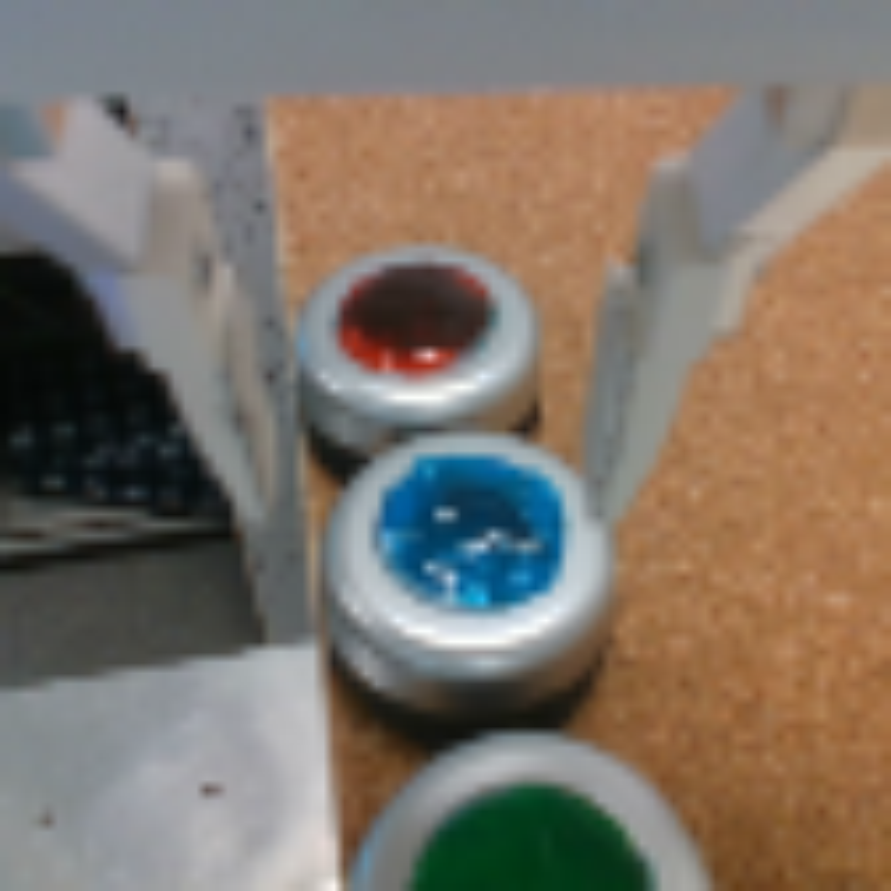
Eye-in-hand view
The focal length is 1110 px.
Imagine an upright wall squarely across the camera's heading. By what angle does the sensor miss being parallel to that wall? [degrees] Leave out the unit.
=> 48
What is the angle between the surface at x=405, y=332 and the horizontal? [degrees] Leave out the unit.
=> 8
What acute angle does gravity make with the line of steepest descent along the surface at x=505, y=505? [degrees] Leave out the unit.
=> 82
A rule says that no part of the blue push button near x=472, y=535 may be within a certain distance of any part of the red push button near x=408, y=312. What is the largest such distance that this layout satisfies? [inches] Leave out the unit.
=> 1.4
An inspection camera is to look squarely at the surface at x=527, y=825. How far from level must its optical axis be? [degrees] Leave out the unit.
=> 86
